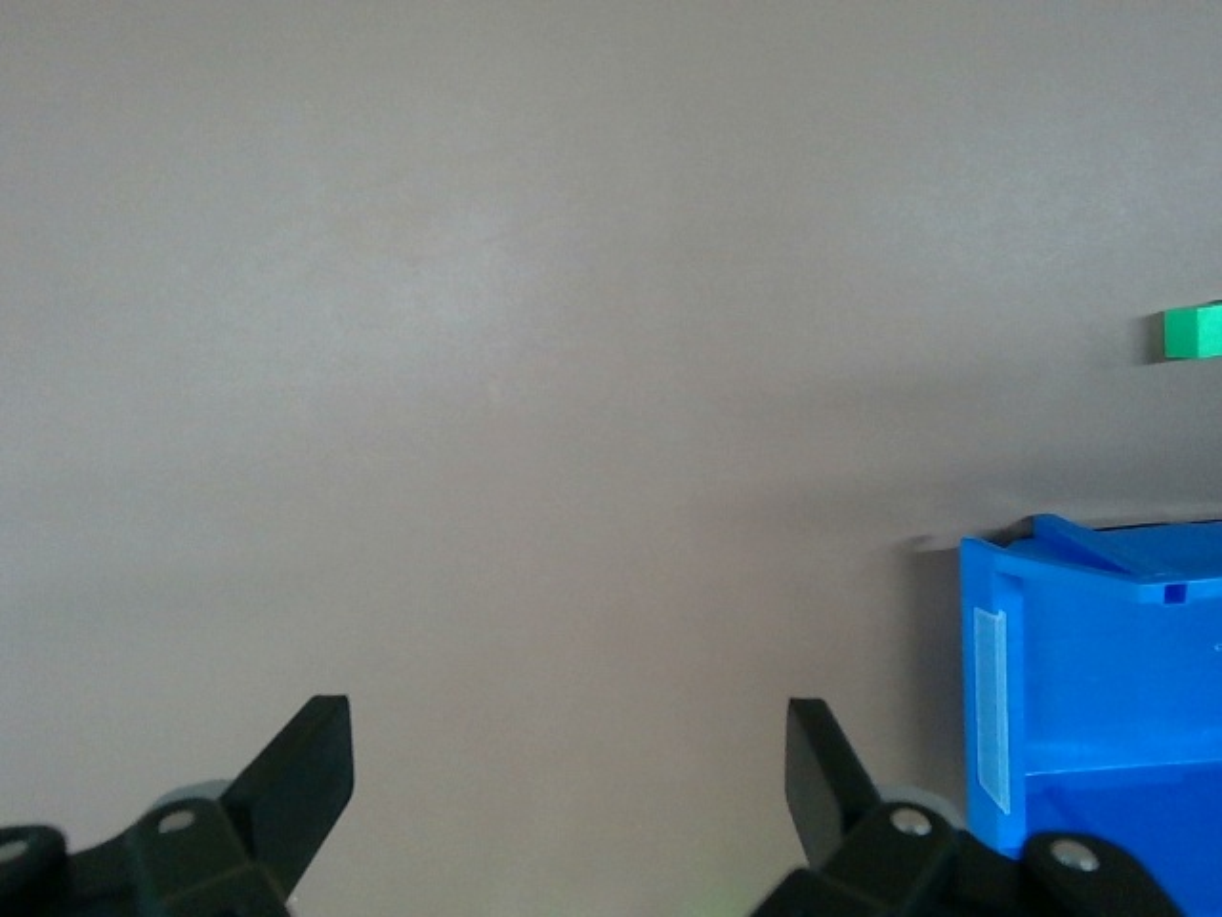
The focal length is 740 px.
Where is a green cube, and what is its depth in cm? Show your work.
Position in the image: (1194, 335)
Opposite edges: (1191, 308), (1191, 360)
Apparent size = 360 - 308 = 52 px
Real size: about 3.6 cm
Depth = focal length * real size / apparent size = 740 * 3.6 / 52 = 51.2 cm
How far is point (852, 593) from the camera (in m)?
0.59
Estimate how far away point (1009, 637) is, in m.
0.53
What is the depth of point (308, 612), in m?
0.62
